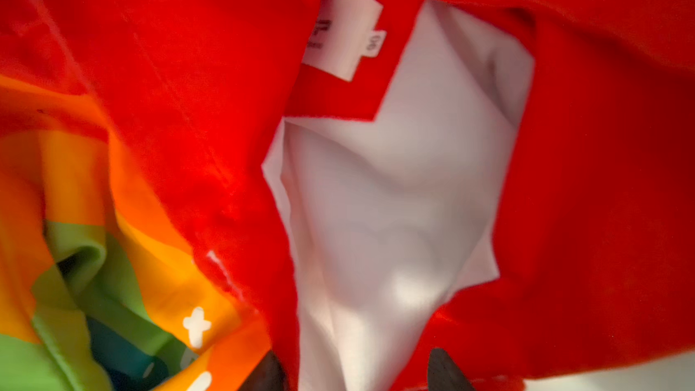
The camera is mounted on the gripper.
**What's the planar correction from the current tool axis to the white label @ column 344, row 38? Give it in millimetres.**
left: 3 millimetres, up: 94 millimetres

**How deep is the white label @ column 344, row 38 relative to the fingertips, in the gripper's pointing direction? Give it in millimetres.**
roughly 64 millimetres

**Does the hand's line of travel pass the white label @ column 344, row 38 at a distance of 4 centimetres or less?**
nope

